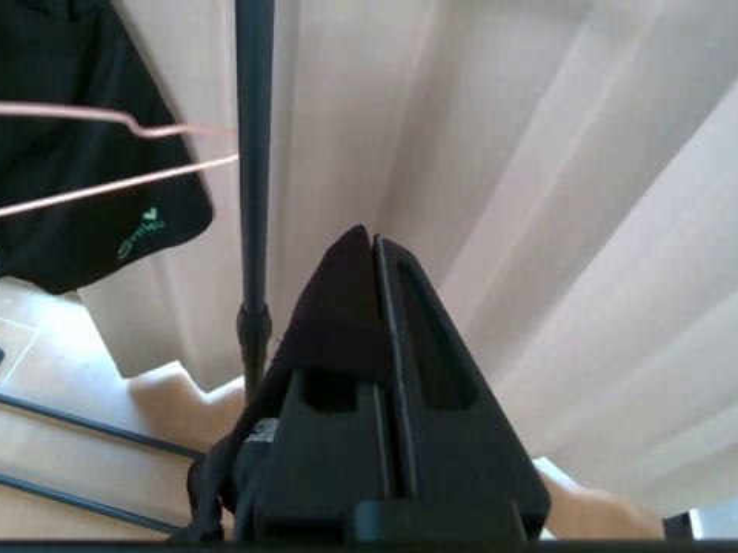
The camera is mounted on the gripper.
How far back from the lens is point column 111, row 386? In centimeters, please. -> 125.7
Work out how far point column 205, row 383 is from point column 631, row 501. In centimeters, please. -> 111.8
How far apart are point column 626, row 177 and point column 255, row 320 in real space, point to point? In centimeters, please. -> 42.8
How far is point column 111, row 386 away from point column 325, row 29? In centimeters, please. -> 113.0
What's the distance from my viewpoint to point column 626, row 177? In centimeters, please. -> 56.5
